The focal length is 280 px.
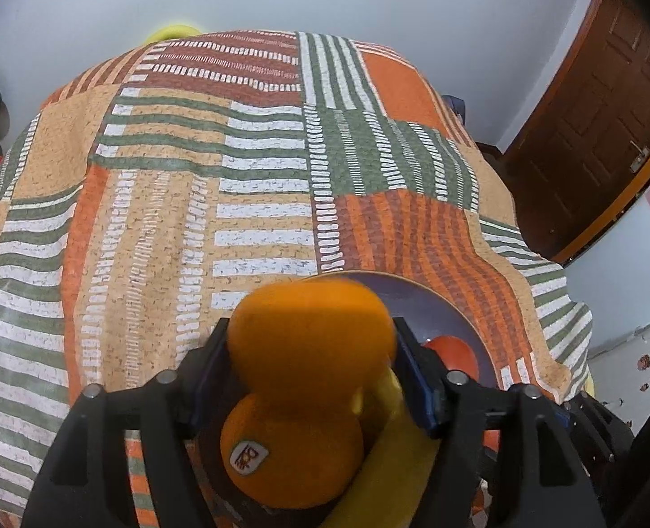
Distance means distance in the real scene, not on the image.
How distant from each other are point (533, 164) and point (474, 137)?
477 millimetres

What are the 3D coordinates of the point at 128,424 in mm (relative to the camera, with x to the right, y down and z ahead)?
(-58, 50, 57)

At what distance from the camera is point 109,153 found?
16.1 cm

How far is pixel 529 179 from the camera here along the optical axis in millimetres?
1483

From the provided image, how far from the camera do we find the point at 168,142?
0.619 ft

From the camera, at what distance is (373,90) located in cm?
31.6

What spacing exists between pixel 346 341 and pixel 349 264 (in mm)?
123

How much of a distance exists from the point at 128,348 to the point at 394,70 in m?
0.491

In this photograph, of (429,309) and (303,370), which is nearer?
(303,370)

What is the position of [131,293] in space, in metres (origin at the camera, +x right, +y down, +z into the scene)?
(-0.120, 0.020, 0.140)

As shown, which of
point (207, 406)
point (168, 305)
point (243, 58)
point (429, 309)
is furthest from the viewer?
point (243, 58)

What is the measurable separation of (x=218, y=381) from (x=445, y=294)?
18.6 centimetres

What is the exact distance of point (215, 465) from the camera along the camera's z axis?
109 mm

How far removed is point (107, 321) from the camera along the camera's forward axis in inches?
4.90

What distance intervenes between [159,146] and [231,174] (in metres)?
0.069

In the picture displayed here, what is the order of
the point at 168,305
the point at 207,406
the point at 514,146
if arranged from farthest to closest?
1. the point at 514,146
2. the point at 168,305
3. the point at 207,406

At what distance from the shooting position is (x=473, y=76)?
110.2cm

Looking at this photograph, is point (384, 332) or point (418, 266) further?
point (418, 266)

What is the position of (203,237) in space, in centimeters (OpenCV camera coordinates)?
(-8.7, -1.8, 18.3)

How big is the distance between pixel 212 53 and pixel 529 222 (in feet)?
6.687

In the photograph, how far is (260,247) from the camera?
193 millimetres

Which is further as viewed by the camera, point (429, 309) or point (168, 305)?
point (429, 309)

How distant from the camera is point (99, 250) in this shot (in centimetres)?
13.9
